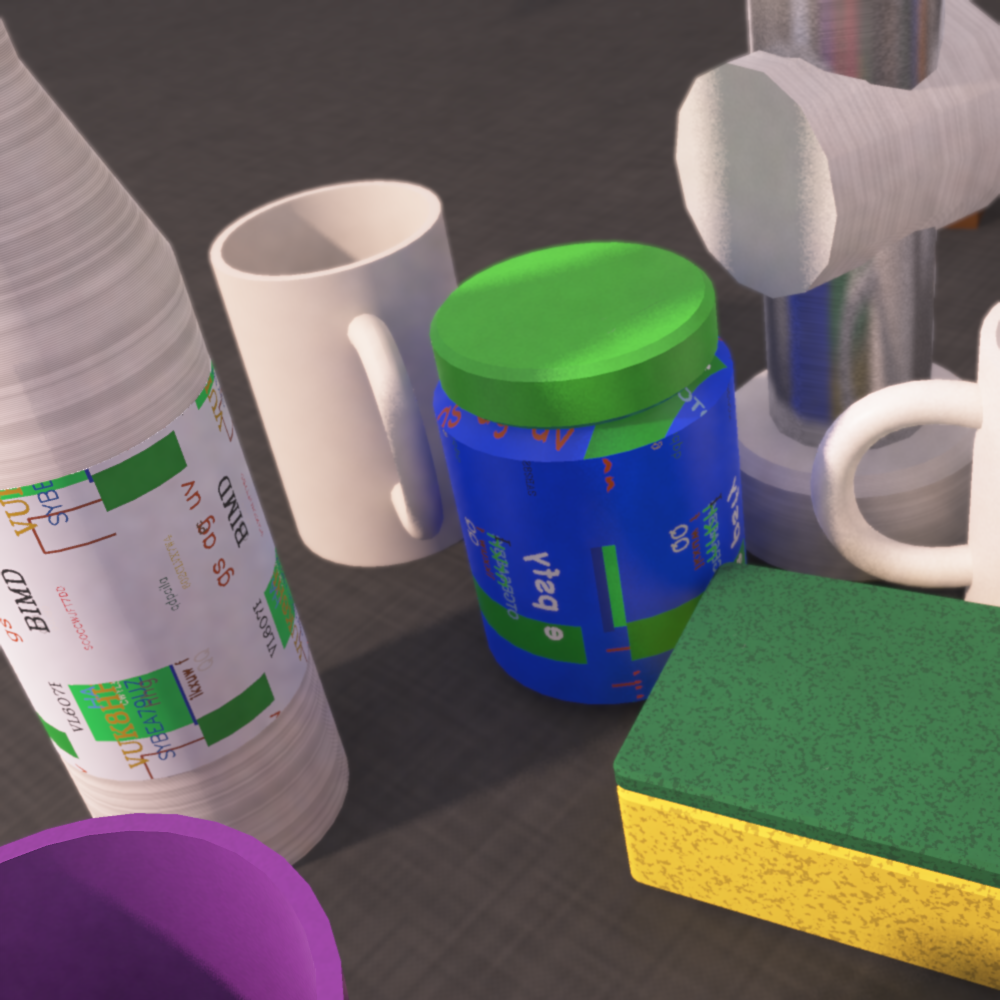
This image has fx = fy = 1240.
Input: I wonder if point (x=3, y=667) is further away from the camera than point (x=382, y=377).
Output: Yes.
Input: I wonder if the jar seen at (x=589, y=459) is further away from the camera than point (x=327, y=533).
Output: No.
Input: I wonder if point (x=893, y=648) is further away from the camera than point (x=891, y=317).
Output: No.
